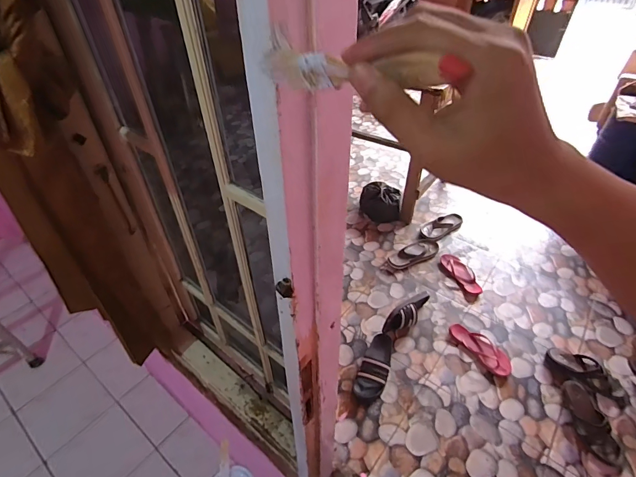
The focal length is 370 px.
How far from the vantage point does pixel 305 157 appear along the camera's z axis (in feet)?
1.177

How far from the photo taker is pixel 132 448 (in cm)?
149.9

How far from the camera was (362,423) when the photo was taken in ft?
4.030

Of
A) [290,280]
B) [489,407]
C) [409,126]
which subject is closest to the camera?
[409,126]

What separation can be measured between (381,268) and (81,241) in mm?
1253

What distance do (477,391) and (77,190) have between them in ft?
4.369

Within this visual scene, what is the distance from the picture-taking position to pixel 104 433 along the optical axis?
1.561m

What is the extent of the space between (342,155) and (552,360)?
138.4 centimetres

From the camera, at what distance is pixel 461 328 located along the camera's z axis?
1.475 m

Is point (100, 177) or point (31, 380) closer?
point (100, 177)

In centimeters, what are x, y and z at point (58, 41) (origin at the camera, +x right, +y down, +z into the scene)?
(-48.2, -36.6, 68.2)

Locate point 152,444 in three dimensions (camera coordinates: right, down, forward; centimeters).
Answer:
(-67.9, 84.4, 150.9)

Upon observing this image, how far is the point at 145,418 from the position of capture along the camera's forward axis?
1.596 meters

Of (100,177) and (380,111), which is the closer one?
(380,111)

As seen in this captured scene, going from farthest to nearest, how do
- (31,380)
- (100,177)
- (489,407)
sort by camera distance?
(31,380) → (489,407) → (100,177)

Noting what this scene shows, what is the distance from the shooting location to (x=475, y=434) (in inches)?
46.31

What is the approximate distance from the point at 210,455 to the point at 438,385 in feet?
3.039

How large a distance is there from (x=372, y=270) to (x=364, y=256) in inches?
3.54

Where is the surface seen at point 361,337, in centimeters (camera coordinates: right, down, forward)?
(17.1, 39.1, 145.3)

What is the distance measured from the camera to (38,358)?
177.7cm

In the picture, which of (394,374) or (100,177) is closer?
(100,177)

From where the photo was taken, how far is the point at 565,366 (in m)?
1.329

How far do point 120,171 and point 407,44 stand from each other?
86.5 cm
